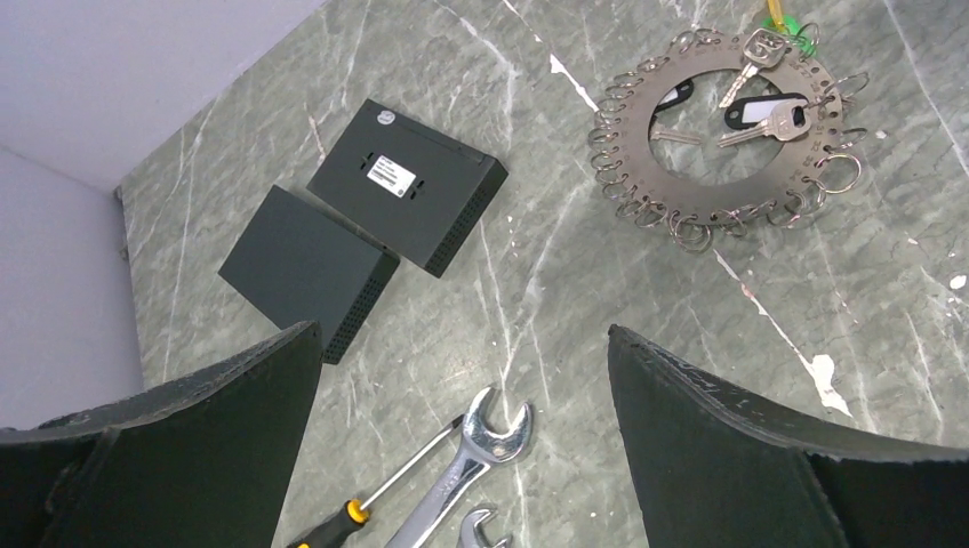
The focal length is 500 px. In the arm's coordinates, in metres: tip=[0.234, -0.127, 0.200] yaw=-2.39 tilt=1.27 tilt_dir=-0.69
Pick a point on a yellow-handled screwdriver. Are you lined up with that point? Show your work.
Yellow-handled screwdriver: pixel (351, 520)
Where the gripper would land, going straight down: (586, 402)
Gap right in the picture ≈ -0.164 m
Gap up in the picture ≈ -0.076 m
Picture right, in the arm's axes = (cos(yaw), sin(yaw)) = (cos(-2.39), sin(-2.39)) = (-0.731, -0.683)
Picture up, in the arm's axes = (-sin(yaw), cos(yaw)) = (0.683, -0.731)
Move = gap right * picture right + gap up * picture up = -0.164 * (-0.731, -0.683) + (-0.076) * (0.683, -0.731) = (0.068, 0.168) m
Goal = tip + move = (0.234, -0.127) + (0.068, 0.168) = (0.302, 0.041) m
Length of the move = sqrt(0.068^2 + 0.168^2) = 0.181 m
Lined up (within 0.02 m)? 0.181 >= 0.02, so no
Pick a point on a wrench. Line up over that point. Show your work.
Wrench: pixel (489, 448)
Where the gripper would land, going straight down: (586, 402)
Gap right in the picture ≈ -0.063 m
Gap up in the picture ≈ -0.028 m
Picture right, in the arm's axes = (cos(yaw), sin(yaw)) = (cos(-2.39), sin(-2.39)) = (-0.731, -0.683)
Picture up, in the arm's axes = (-sin(yaw), cos(yaw)) = (0.683, -0.731)
Move = gap right * picture right + gap up * picture up = -0.063 * (-0.731, -0.683) + (-0.028) * (0.683, -0.731) = (0.027, 0.063) m
Goal = tip + move = (0.234, -0.127) + (0.027, 0.063) = (0.261, -0.064) m
Length of the move = sqrt(0.027^2 + 0.063^2) = 0.069 m
Lined up before moving (within 0.02 m)? 0.069 >= 0.02, so no
